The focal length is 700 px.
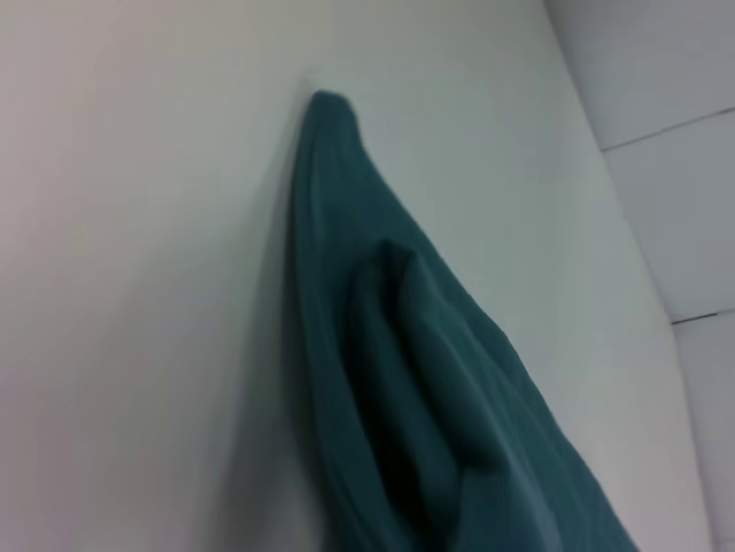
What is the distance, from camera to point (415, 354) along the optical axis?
0.857ft

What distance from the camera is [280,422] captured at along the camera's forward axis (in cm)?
22.0

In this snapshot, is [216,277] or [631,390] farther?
[631,390]

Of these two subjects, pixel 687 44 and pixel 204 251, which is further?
pixel 687 44

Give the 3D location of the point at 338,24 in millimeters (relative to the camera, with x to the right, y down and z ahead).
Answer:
(-10, -121, 331)

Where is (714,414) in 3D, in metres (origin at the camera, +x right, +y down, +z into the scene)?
(0.528, 0.199, 1.050)

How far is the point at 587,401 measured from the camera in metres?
0.559

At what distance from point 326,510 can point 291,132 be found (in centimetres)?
13.9

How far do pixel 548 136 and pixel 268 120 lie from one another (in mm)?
497

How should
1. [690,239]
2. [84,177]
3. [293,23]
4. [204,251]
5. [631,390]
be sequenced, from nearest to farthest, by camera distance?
1. [84,177]
2. [204,251]
3. [293,23]
4. [631,390]
5. [690,239]

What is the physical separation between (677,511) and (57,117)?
0.791 m

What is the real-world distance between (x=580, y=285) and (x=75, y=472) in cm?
56.3

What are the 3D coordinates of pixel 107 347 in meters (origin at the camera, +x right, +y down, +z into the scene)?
(-0.061, 0.016, 0.170)

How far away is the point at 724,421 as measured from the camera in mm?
1036

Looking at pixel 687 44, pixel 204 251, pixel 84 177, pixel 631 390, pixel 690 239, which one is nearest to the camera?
pixel 84 177

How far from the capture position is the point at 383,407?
25.0 cm

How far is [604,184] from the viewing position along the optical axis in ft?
3.064

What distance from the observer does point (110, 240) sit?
18.0 centimetres

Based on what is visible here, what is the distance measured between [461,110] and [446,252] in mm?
134

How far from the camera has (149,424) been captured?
176 mm

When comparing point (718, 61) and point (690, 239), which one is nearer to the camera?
point (718, 61)

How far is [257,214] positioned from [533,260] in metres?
0.335

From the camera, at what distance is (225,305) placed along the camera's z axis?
211 millimetres
